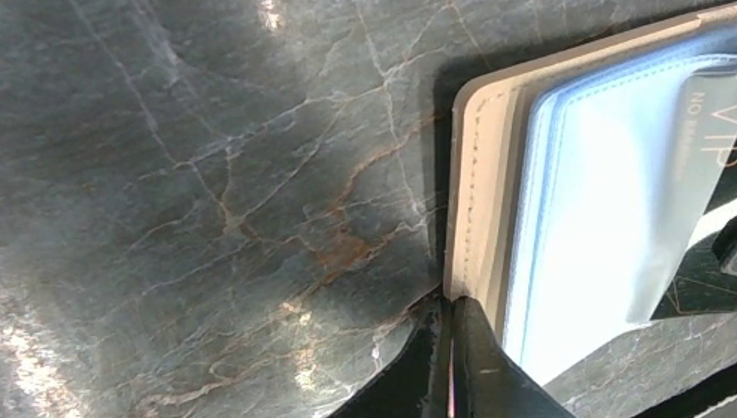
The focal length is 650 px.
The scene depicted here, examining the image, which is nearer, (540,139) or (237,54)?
(237,54)

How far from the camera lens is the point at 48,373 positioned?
0.371 feet

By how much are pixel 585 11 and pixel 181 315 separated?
9.1cm

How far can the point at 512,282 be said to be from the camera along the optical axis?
0.145 metres

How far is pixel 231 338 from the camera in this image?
0.126m

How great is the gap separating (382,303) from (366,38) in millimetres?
60

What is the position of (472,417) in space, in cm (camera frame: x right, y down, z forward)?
(1.3, 2.6, 8.0)

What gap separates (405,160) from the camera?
4.66 inches

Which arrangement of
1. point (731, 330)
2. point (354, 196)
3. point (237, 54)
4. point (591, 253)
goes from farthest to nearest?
point (731, 330) → point (591, 253) → point (354, 196) → point (237, 54)

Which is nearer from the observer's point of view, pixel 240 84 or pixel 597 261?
pixel 240 84

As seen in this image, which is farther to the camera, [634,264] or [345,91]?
[634,264]

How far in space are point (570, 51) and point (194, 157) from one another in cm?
6.9

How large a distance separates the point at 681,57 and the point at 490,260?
5.9 centimetres

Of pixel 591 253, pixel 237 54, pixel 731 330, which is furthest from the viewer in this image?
pixel 731 330

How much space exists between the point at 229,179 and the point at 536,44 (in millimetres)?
59

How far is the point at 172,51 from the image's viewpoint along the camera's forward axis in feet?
0.298

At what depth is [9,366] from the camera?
109 millimetres

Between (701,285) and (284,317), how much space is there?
0.121m

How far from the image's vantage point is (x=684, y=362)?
24.0cm

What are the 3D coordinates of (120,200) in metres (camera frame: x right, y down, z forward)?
(-0.036, -0.001, 0.100)

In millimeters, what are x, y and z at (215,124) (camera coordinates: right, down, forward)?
(-22, -12, 100)

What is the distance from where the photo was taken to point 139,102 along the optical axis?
0.093 meters

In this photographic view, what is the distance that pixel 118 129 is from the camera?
94 millimetres
